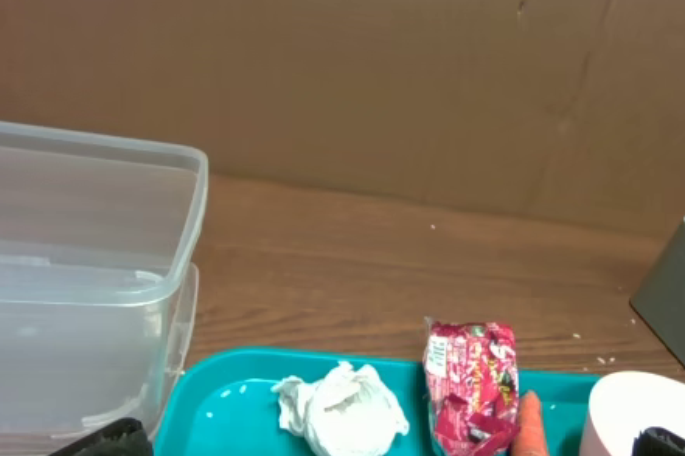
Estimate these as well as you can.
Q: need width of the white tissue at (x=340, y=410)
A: Just about 5.5 cm.
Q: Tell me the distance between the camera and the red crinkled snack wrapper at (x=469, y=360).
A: Around 34.3 cm.
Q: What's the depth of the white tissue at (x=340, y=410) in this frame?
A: Somewhere near 28.3 cm.
